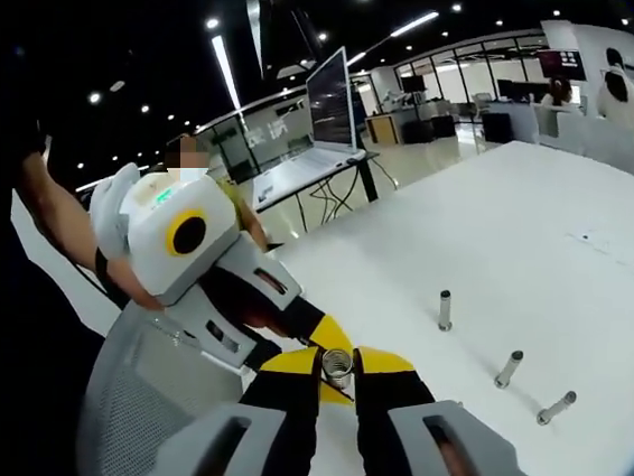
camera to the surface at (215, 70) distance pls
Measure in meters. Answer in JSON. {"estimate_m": 3.306}
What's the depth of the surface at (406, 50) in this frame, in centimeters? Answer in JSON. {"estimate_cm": 420.5}
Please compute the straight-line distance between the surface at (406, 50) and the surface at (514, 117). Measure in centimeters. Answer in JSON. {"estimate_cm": 322.4}
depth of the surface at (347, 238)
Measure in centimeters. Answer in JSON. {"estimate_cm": 50.4}
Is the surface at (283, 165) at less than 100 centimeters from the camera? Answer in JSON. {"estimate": true}
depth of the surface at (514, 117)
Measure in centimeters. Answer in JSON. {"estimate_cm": 262.5}
